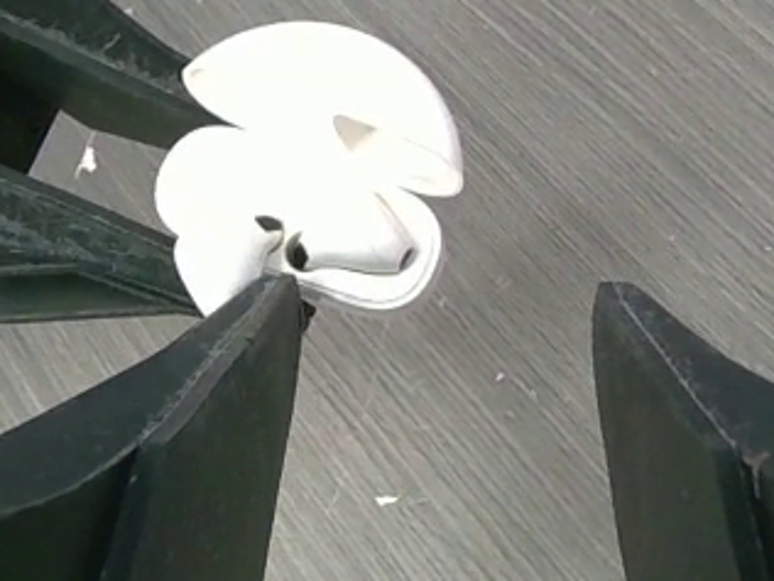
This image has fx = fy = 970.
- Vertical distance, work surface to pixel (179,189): 7.9in
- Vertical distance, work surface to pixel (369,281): 7.7in
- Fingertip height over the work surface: 7.6in
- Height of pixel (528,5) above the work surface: 0.0in
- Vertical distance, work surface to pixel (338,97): 8.1in
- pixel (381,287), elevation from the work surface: 7.6in
